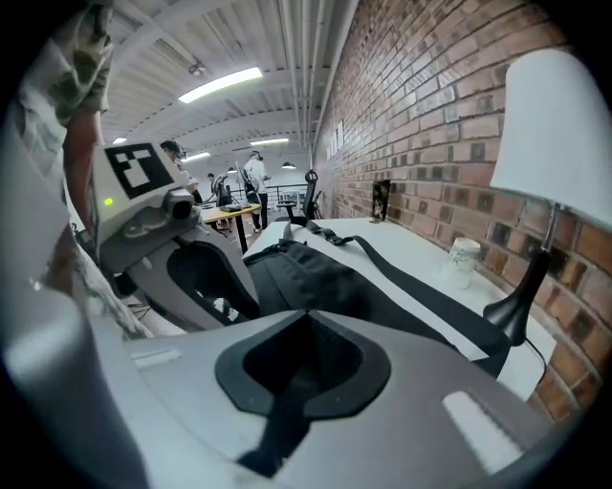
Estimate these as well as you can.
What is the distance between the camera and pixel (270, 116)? About 3.206 meters.
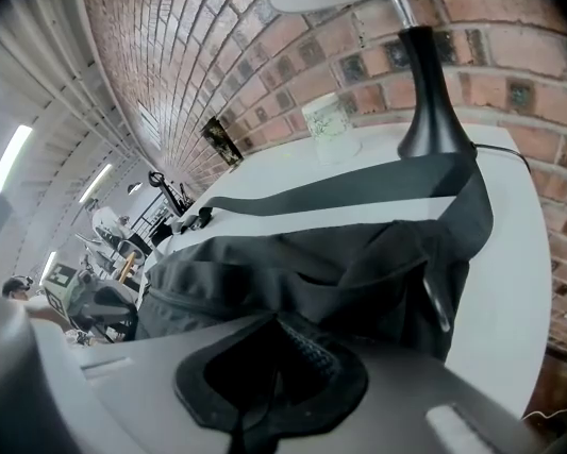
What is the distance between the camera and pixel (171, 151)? About 1.521 meters.
